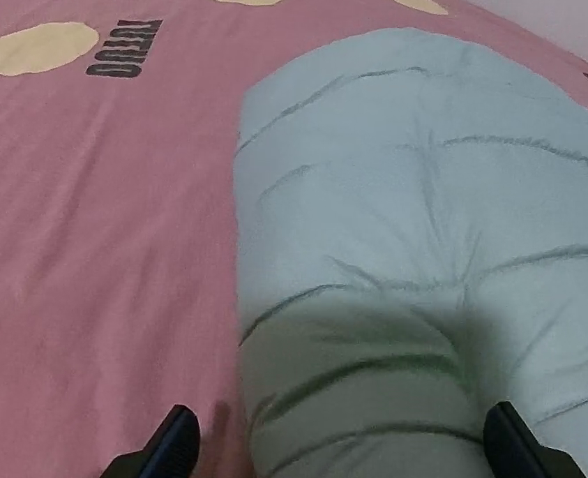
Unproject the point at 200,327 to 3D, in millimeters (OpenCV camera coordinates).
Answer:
(-38, 34, 166)

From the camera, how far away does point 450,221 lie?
0.468ft

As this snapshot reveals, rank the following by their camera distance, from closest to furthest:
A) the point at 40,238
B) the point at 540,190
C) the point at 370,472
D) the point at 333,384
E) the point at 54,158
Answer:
1. the point at 370,472
2. the point at 333,384
3. the point at 540,190
4. the point at 40,238
5. the point at 54,158

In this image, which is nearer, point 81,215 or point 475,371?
point 475,371

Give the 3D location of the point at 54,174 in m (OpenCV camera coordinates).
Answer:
(-0.128, -0.039, 0.202)

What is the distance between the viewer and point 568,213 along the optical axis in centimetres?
14.0

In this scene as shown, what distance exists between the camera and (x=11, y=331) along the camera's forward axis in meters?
0.144

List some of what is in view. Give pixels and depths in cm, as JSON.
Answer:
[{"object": "bed", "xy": [29, 197], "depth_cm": 18.9}]

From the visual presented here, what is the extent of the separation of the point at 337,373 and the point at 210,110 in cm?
19.9

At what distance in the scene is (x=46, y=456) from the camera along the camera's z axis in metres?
0.118

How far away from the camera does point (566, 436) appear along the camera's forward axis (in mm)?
94

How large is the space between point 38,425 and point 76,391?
20mm

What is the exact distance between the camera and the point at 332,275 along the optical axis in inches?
5.46

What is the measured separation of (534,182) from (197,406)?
0.154m

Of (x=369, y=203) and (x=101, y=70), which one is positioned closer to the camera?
(x=369, y=203)

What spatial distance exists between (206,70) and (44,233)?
171 millimetres

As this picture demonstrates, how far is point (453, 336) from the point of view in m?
0.124

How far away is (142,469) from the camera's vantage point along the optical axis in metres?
0.079
